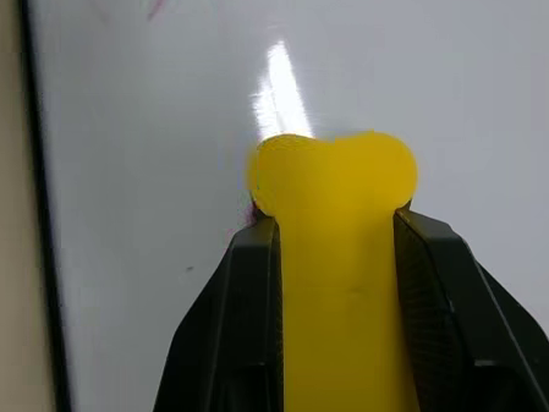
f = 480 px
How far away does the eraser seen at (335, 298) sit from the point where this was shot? Approx. 9.2 centimeters
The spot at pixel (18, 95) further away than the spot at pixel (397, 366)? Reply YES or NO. YES
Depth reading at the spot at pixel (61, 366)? Approx. 11.9 centimeters
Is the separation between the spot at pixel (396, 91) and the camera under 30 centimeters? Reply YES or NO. YES
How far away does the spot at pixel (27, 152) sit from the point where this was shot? Approx. 13.4 centimeters
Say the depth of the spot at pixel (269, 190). Approx. 10.0 centimeters
